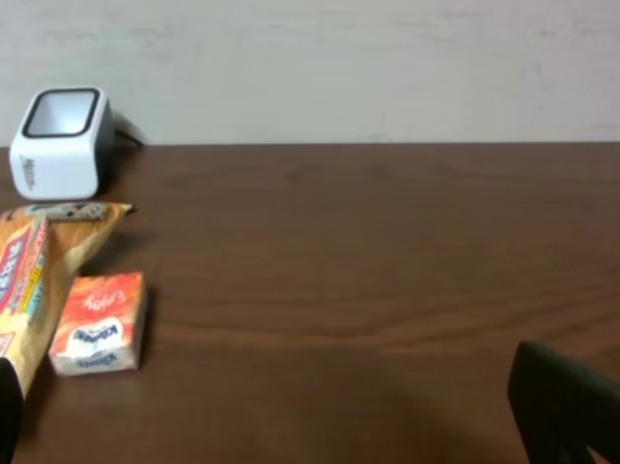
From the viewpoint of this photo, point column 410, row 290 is 37 centimetres away.
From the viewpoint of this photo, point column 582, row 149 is 60 centimetres away.
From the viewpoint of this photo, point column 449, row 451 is 26 centimetres away.
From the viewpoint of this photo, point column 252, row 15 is 53 centimetres away.
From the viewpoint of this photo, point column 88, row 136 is 46 centimetres away.
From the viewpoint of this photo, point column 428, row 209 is 48 centimetres away.
